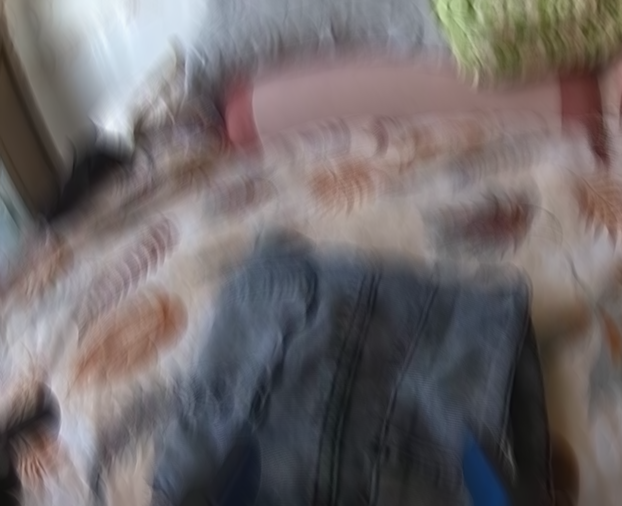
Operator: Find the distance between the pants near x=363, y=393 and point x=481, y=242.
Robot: 23.3 centimetres.
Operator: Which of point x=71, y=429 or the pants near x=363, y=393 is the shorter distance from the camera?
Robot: The pants near x=363, y=393.
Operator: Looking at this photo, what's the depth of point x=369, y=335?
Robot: 22.7 centimetres.
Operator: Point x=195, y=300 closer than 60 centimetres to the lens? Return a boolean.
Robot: True
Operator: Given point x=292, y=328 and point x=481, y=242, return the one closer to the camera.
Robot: Point x=292, y=328.
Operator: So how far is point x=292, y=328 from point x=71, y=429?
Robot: 26.3 centimetres.
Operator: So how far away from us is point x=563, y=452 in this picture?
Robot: 17.3 centimetres.
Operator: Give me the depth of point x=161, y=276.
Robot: 47.0 centimetres.
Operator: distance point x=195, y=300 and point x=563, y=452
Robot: 36.8 centimetres.
